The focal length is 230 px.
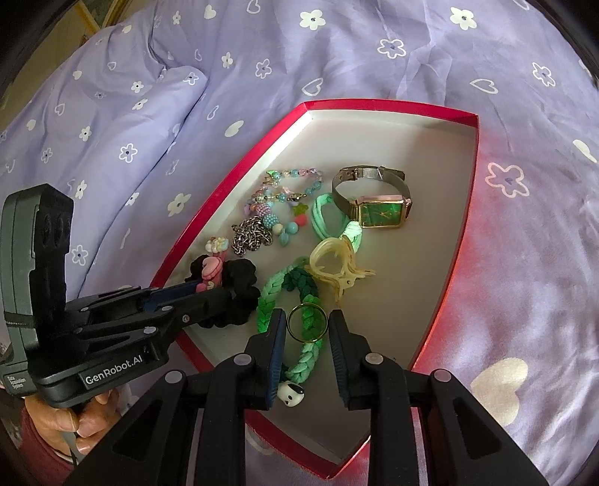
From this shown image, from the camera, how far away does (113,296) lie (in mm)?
134

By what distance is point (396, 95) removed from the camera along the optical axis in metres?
0.21

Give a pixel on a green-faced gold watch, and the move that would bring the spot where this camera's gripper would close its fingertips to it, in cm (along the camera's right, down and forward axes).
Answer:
(380,213), offset (4.8, -6.4, 1.3)

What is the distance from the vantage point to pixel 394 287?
0.13 m

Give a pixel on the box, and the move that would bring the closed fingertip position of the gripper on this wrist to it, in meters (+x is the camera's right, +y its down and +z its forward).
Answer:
(430, 205), offset (0.089, -0.073, 0.015)

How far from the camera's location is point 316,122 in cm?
25.7

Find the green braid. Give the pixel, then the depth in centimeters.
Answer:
[300, 288], 14.4 centimeters

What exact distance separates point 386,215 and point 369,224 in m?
0.01

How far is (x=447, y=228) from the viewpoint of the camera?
0.13m

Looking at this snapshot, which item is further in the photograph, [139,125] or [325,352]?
[139,125]

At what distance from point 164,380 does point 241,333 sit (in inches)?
3.55

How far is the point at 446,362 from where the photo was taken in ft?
0.30

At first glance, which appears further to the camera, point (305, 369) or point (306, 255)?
point (306, 255)

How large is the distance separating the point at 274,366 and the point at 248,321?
78 mm

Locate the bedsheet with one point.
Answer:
[374,49]

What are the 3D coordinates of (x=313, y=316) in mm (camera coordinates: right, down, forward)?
(5, 35, 132)

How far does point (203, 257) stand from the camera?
0.18 meters

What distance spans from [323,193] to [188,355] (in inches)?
6.46

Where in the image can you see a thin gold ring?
(305, 322)

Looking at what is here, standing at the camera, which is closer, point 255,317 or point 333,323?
point 333,323

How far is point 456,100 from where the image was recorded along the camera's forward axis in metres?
0.17

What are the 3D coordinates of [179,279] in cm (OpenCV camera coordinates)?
(-12.1, 2.3, 20.0)
